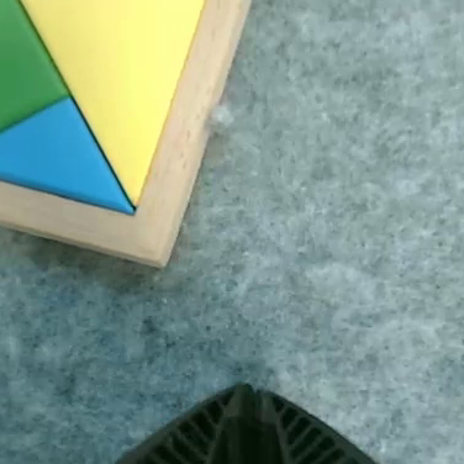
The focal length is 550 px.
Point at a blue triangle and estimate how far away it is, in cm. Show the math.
Pixel: (48, 153)
Edges: (40, 189), (64, 98)
Apparent size = √((64 − 40)² + (189 − 98)²) = 94 px
Actual size ≈ 2.3 cm
Distance from the camera = focal length × actual size / apparent size = 550 × 2.3 / 94 = 13.5 cm
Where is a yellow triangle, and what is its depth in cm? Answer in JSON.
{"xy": [117, 49], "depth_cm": 13.6}
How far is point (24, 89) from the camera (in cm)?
13.3
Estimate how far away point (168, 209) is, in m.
0.131
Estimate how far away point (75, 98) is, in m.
0.134
